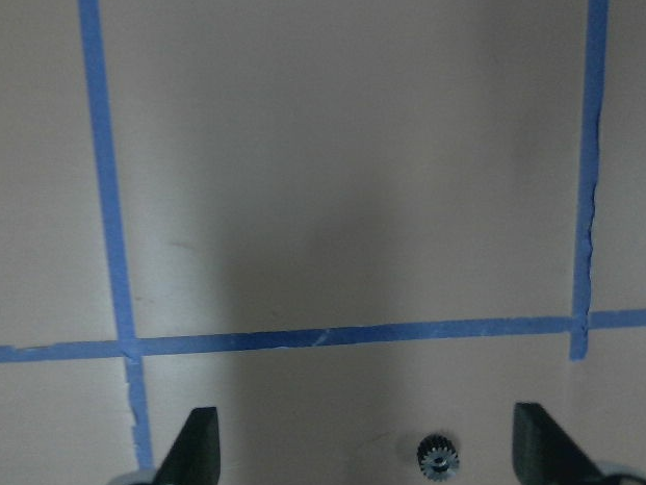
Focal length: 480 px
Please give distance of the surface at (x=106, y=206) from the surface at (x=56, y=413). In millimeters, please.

122 millimeters

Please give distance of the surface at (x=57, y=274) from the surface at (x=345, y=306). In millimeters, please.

154 millimeters

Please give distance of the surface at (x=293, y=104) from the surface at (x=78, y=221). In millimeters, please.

127 millimeters

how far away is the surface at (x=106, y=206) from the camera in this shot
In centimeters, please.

24.9 centimeters

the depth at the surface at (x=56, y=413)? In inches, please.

10.6 inches

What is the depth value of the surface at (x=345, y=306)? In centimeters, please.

25.8 centimeters

